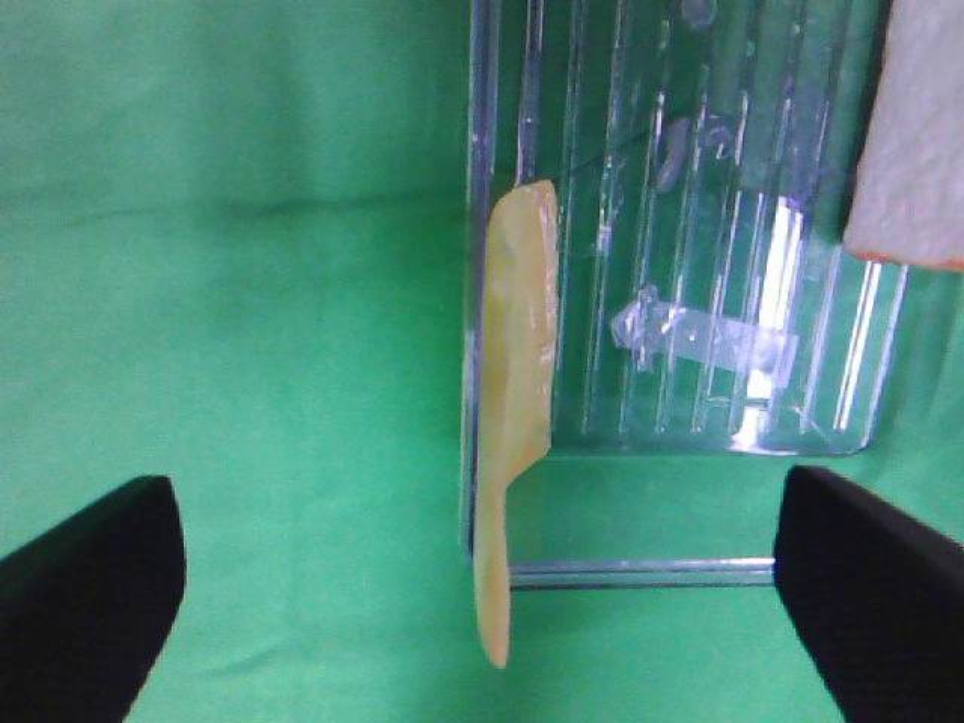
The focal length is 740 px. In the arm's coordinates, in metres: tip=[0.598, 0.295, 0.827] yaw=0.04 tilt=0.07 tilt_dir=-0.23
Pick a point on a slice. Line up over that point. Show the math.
Slice: pixel (909, 199)
Spot straight below the gripper: (452, 315)
Offset right in the image ≈ 0.108 m
Offset up in the image ≈ 0.040 m
Image right, in the arm's axes = (cos(yaw), sin(yaw)) = (cos(0.04), sin(0.04)) = (0.999, 0.040)
Image up, in the arm's axes = (-sin(yaw), cos(yaw)) = (-0.040, 0.999)
Move = offset right × image right + offset up × image up = 0.108 × (0.999, 0.040) + 0.040 × (-0.040, 0.999) = (0.106, 0.044) m
New position = tip + move = (0.598, 0.295) + (0.106, 0.044) = (0.704, 0.339) m
Length of the move = √(0.106² + 0.044²) = 0.115 m
Lined up to begin with (within 0.02 m)? 0.115 ≥ 0.02, so no
